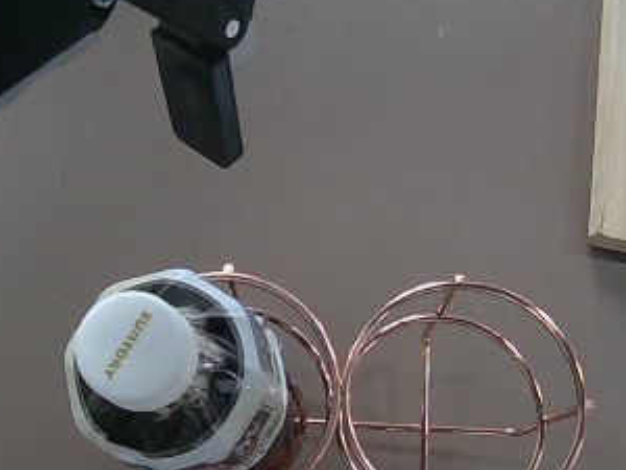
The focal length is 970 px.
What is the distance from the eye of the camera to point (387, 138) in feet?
1.733

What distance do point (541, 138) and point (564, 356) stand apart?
12.0cm

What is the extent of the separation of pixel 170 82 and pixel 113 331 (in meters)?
0.072

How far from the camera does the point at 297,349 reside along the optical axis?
48.3 cm

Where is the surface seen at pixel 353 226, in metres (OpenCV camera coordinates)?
(0.021, -0.004, 0.509)

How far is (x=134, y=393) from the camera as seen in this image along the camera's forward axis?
25.8 cm

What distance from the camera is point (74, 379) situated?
0.267 meters

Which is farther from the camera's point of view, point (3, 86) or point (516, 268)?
point (516, 268)

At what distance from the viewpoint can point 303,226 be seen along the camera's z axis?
0.506 meters

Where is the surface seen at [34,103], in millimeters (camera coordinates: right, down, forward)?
(-148, -70, 510)

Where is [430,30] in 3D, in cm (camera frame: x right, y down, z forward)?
(6.5, -11.3, 55.4)

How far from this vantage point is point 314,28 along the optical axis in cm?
54.6

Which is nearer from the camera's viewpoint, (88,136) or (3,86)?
(3,86)

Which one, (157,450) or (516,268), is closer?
(157,450)

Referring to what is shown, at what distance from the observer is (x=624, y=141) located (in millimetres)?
532

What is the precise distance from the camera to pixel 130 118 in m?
0.514

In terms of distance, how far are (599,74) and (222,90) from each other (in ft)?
1.247

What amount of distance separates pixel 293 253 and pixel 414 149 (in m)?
0.089

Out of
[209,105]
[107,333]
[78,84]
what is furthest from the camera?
[78,84]

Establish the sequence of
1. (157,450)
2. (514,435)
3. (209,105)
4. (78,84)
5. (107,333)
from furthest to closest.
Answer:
(78,84) → (514,435) → (157,450) → (107,333) → (209,105)

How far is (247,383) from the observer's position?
0.288 m

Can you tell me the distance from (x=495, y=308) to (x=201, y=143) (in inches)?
11.79

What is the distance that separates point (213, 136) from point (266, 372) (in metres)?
0.097
